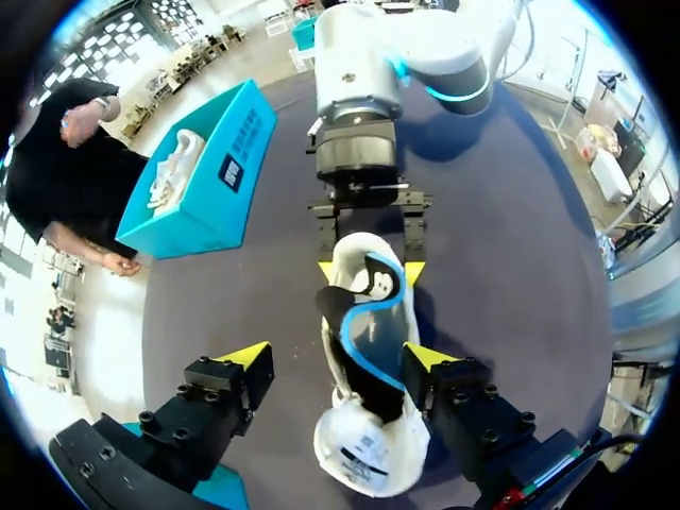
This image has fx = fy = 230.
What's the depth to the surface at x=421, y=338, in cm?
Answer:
24.3 cm
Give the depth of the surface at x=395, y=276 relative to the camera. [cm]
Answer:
16.9 cm
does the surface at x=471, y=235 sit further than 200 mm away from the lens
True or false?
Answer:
true
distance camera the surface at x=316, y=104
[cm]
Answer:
45.4 cm
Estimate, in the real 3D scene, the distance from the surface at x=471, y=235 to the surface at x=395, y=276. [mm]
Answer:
172 mm
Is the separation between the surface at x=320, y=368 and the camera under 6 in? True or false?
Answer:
false
